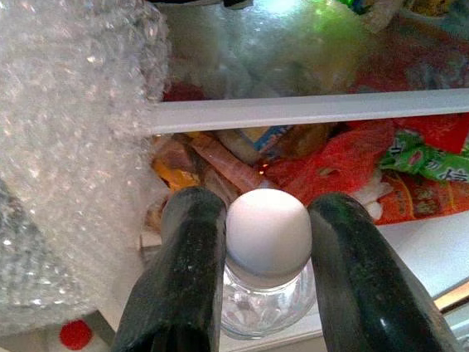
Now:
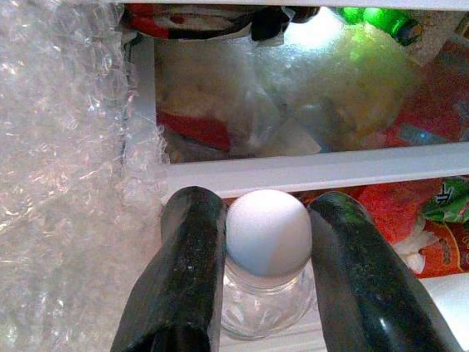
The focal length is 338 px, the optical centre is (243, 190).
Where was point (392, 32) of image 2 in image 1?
[348, 2]
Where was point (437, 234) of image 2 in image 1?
[393, 185]
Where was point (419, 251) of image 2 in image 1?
[377, 200]
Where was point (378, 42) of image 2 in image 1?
[336, 13]
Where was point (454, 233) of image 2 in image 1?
[407, 185]
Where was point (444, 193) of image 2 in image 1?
[397, 146]
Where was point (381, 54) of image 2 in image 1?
[339, 22]
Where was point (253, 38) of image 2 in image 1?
[225, 5]
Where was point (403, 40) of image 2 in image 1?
[358, 9]
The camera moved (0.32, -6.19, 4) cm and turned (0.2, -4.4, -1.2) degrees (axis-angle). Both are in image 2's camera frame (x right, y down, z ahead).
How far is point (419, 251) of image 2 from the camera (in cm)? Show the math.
Match in image 1: (377, 200)
Lens distortion: small
Without the rotation = (377, 200) rotated by (-0.2, 4.4, 1.2) degrees = (408, 205)
Parallax in y = 205 − 251 = -46 px
Pixels from centre = 205 − 190 = 15 px
Depth = (focal length × move down − pixels from centre × move ahead) / parallax = (338 × (-6.19) − 15 × 4) / (-46) = (-2092.22 − 60) / (-46) = -2152.22 / (-46) = 46.8 cm
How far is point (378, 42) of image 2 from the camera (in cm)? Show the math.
Match in image 1: (336, 13)
Lens distortion: small
Without the rotation = (336, 13) rotated by (-0.2, 4.4, 1.2) degrees = (368, 12)
Parallax in y = 12 − 42 = -30 px
Pixels from centre = 12 − 190 = -178 px
Depth = (focal length × move down − pixels from centre × move ahead) / parallax = (338 × (-6.19) − (-178) × 4) / (-30) = (-2092.22 − (-712)) / (-30) = -1380.22 / (-30) = 46.0 cm
